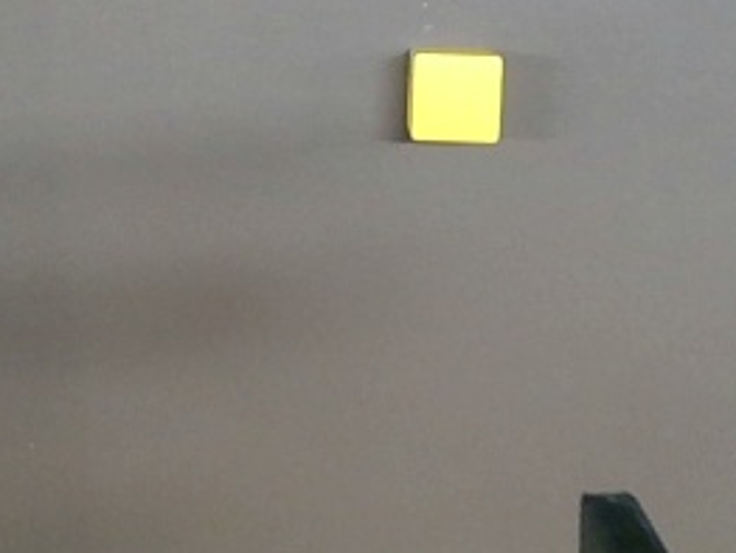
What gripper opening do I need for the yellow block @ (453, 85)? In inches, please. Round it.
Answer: 2
